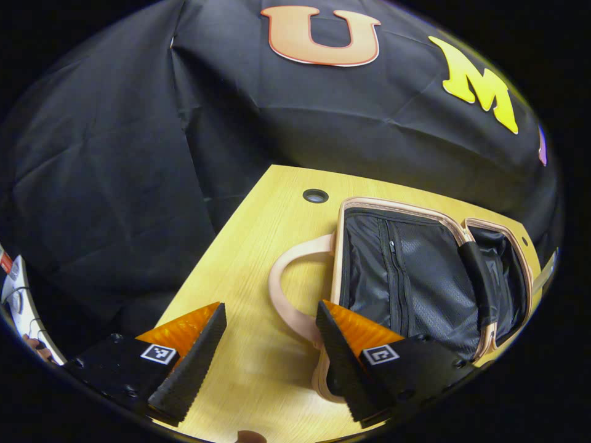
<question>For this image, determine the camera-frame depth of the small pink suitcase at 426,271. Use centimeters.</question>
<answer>19.4</answer>
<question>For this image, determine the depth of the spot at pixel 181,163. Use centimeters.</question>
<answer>42.6</answer>
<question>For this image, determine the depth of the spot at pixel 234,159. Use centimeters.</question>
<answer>49.0</answer>
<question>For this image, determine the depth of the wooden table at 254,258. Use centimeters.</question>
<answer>23.7</answer>
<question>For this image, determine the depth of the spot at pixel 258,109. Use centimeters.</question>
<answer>38.8</answer>
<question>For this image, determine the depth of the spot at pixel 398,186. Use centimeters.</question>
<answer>45.0</answer>
